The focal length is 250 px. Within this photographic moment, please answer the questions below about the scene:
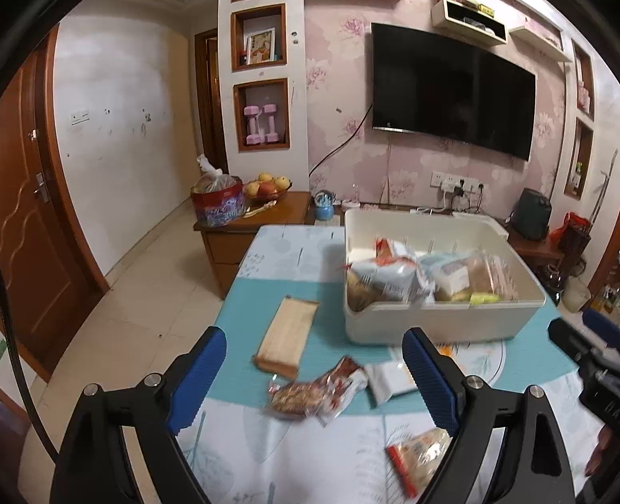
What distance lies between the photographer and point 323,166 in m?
1.360

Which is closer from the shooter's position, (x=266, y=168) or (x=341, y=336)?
(x=341, y=336)

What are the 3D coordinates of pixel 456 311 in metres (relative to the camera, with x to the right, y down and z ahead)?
(0.174, 0.069, 0.247)

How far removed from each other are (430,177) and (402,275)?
130.7 cm

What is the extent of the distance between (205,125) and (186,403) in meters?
3.010

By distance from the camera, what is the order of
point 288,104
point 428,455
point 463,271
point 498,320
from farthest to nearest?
point 288,104 > point 463,271 > point 498,320 > point 428,455

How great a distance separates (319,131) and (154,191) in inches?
65.57

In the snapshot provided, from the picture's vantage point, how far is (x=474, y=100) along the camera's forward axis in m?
0.933

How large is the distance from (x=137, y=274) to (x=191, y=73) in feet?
7.515

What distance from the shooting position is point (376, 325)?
0.273m

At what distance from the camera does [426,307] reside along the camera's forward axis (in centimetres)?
24.9

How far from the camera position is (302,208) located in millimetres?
1128

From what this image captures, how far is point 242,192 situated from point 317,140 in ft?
1.812

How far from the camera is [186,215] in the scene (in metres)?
2.322

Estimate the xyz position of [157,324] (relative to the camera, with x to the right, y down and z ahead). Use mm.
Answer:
(-874, 400, 1160)

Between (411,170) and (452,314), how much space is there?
4.132ft

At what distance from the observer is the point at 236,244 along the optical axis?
3.501ft

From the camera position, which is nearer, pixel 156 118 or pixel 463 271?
pixel 463 271

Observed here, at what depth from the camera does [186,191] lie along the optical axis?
2.457 m

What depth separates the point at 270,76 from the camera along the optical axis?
995mm

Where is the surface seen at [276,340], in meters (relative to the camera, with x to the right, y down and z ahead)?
(-0.044, 0.116, 0.305)

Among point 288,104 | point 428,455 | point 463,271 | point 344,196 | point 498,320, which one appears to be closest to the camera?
point 428,455
